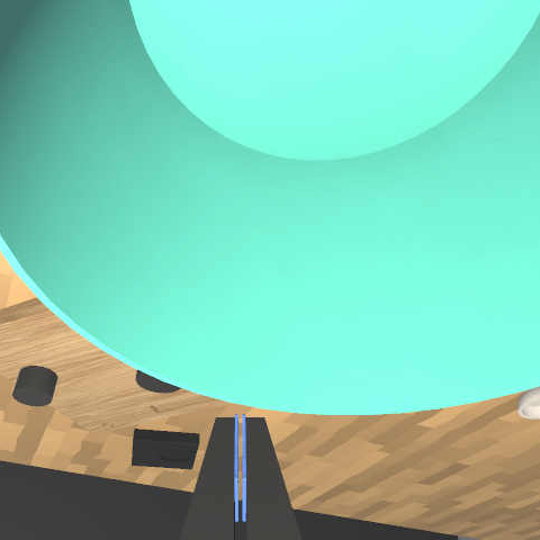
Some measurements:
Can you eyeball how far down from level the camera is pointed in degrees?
42
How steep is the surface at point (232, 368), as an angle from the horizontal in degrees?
89
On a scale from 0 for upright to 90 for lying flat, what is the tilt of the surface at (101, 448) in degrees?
90
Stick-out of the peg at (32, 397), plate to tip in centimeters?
2
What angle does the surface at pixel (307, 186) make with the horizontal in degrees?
83
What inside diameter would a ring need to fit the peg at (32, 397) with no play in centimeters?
3
